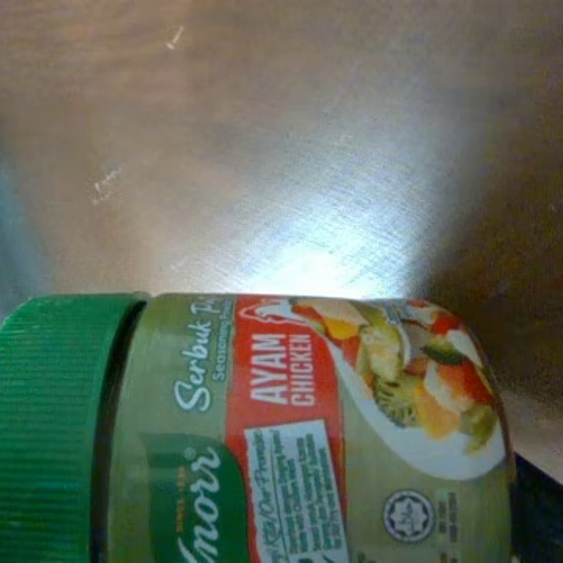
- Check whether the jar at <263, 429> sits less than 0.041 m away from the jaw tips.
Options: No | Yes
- Yes
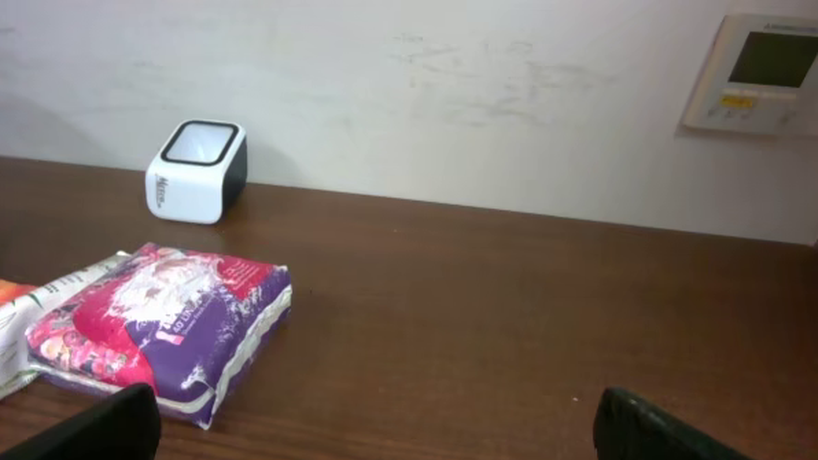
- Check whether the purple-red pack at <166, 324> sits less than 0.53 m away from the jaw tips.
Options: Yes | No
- Yes
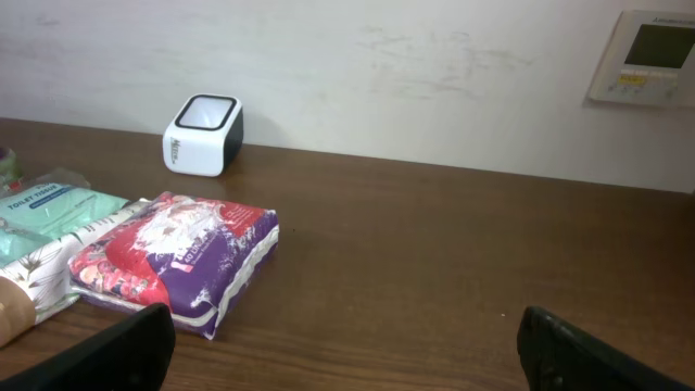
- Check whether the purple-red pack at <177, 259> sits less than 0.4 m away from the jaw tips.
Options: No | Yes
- Yes
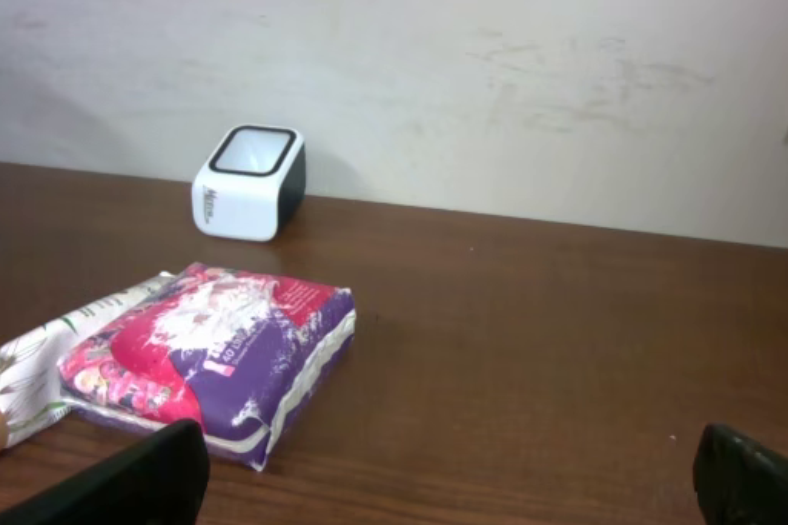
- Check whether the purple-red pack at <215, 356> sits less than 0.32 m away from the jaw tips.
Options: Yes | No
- Yes
